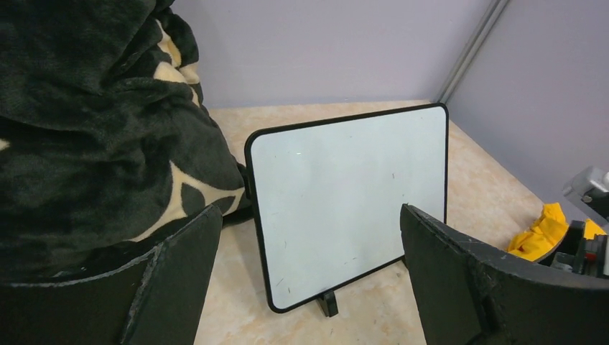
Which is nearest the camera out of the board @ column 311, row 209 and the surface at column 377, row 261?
The board @ column 311, row 209.

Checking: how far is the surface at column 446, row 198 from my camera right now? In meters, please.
0.466 m.

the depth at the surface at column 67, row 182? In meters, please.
0.264 m.

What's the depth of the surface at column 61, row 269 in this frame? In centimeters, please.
30.2 cm.

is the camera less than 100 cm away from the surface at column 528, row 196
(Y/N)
Y.

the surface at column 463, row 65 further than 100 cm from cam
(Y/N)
N.

